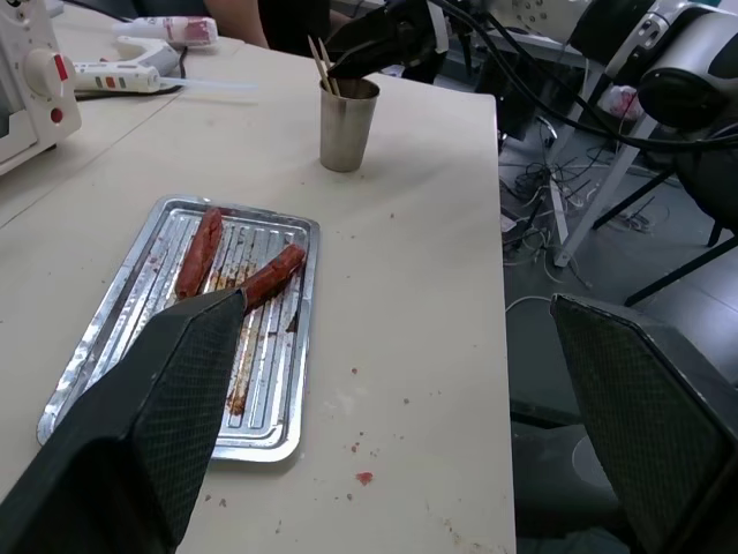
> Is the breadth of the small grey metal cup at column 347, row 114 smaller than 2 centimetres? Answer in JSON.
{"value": false}
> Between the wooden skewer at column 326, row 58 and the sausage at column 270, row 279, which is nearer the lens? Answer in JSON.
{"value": "sausage"}
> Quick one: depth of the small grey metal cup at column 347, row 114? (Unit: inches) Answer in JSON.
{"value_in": 17.5}
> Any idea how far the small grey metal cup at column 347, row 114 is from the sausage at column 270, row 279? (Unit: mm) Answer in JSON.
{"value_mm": 206}
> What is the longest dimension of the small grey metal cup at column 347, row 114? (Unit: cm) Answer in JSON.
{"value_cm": 9.2}
